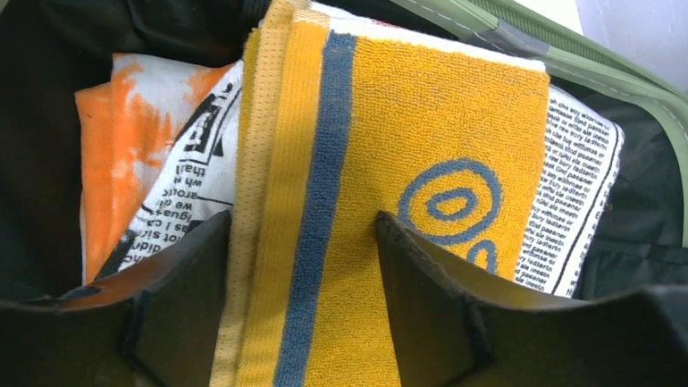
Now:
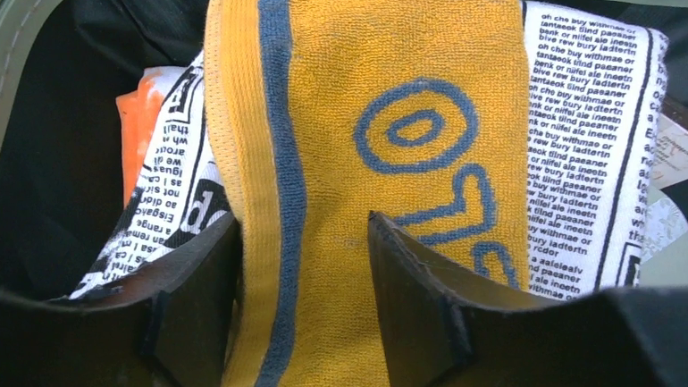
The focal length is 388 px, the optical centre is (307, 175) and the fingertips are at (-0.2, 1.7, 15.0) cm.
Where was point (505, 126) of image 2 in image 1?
[519, 211]
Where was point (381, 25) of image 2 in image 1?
[440, 98]
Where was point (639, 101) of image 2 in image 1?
[599, 189]
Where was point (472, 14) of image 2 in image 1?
[516, 101]
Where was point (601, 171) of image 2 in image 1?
[561, 241]
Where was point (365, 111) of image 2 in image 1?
[415, 181]
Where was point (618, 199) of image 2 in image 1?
[566, 265]
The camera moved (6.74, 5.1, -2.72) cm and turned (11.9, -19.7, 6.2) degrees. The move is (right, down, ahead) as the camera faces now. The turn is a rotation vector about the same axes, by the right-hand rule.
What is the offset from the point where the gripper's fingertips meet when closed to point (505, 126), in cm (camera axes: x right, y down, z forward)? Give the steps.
Same point in image 1: (519, 211)
Lens distortion: small
With the camera's turn undone = (519, 211) rotated by (-11.9, 19.7, -6.2) degrees = (770, 281)
Parallax in x = 770 - 505 = 265 px
Pixels from centre = 770 - 307 = 463 px
Depth = (focal length * move right - pixels from centre * move ahead) / parallax = (388 * 6.74 - 463 * (-2.72)) / 265 = (2615.12 - (-1259.36)) / 265 = 3874.48 / 265 = 14.6 cm
Right of the camera = (x - centre x) * depth / focal length = (505 - 307) * 14.6 / 388 = 7.5 cm
Down from the camera = (y - centre y) * depth / focal length = (126 - 175) * 14.6 / 388 = -1.8 cm
Offset = (right, down, depth) - fingertips = (7.5, -1.8, 14.6) - (-0.2, 1.7, 15.0) = (7.7, -3.5, -0.4) cm
Would closing now pinch that exact spot? no
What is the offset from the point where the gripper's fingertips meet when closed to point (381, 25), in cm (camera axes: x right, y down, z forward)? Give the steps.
Same point in image 1: (440, 98)
Lens distortion: small
With the camera's turn undone = (440, 98) rotated by (-11.9, 19.7, -6.2) degrees = (603, 149)
Parallax in x = 603 - 381 = 222 px
Pixels from centre = 603 - 307 = 296 px
Depth = (focal length * move right - pixels from centre * move ahead) / parallax = (388 * 6.74 - 296 * (-2.72)) / 222 = (2615.12 - (-805.12)) / 222 = 3420.24 / 222 = 15.4 cm
Right of the camera = (x - centre x) * depth / focal length = (381 - 307) * 15.4 / 388 = 2.9 cm
Down from the camera = (y - centre y) * depth / focal length = (25 - 175) * 15.4 / 388 = -6.0 cm
Offset = (right, down, depth) - fingertips = (2.9, -6.0, 15.4) - (-0.2, 1.7, 15.0) = (3.1, -7.7, 0.4) cm
Would closing now pinch that exact spot? no
